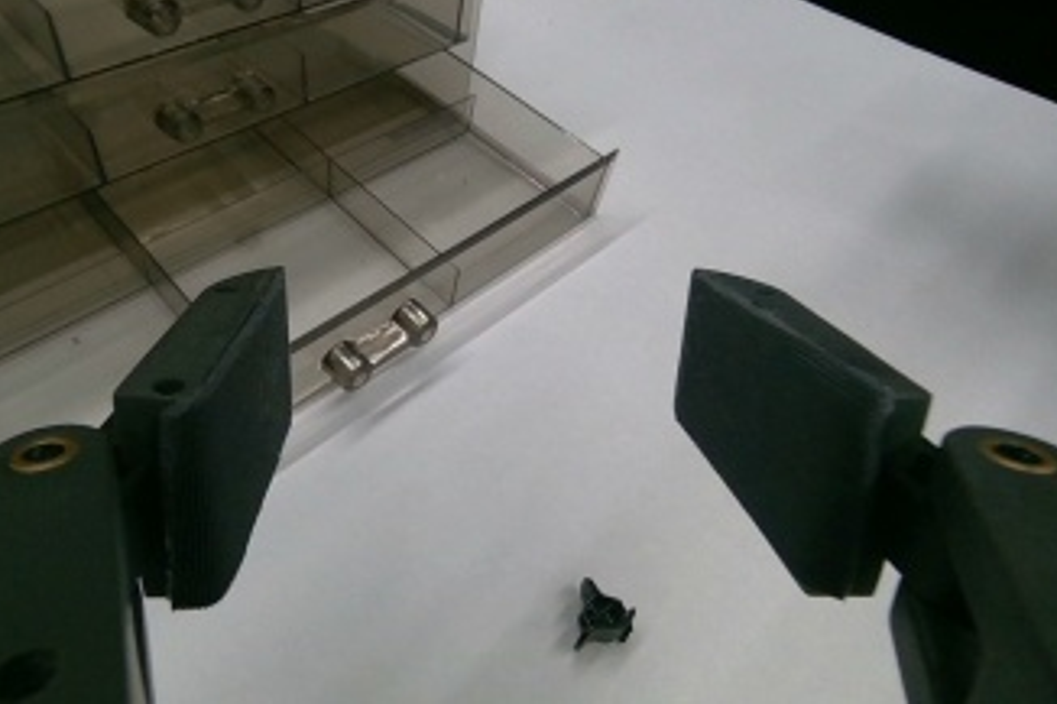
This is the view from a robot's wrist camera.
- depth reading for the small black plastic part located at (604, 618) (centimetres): 16.7
